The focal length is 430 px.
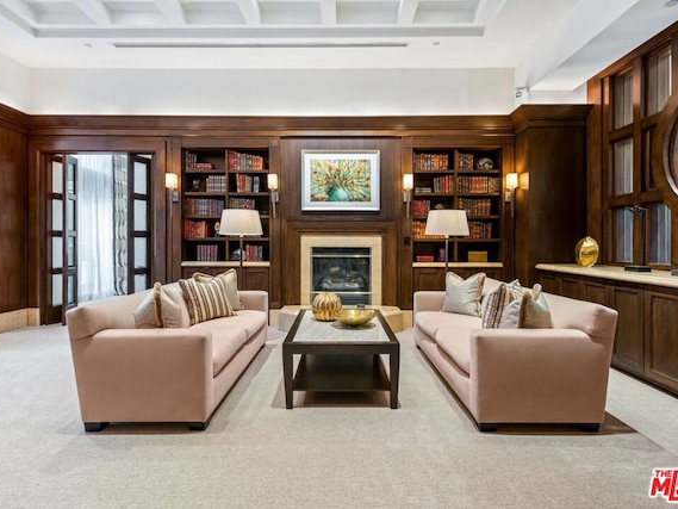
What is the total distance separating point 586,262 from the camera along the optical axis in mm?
4737

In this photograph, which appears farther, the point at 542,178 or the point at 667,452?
the point at 542,178

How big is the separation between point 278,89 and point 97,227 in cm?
470

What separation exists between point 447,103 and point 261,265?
11.0 feet

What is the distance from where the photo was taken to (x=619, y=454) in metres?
2.34

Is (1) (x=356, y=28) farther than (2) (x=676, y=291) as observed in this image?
Yes

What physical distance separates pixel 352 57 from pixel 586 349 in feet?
14.5

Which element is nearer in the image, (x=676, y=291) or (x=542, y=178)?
(x=676, y=291)

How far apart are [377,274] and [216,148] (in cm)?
280

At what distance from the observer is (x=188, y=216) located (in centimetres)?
592

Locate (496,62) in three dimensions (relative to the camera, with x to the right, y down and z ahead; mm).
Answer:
(2064, -2523, 5754)

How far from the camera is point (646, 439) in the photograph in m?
2.54

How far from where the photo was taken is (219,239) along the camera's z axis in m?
5.90

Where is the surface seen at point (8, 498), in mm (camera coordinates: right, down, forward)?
(-1453, 1075, 1855)

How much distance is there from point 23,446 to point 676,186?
527 centimetres

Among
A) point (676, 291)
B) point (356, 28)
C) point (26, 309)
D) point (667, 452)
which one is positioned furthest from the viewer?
point (26, 309)

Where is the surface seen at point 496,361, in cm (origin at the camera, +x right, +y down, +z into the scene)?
(91, 62, 253)

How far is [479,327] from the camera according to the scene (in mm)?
3720

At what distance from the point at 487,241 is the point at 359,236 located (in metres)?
1.77

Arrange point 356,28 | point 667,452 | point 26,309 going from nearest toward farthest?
point 667,452, point 356,28, point 26,309

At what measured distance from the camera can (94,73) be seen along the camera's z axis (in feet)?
19.0

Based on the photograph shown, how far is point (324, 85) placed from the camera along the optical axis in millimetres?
5868

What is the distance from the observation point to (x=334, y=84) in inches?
231
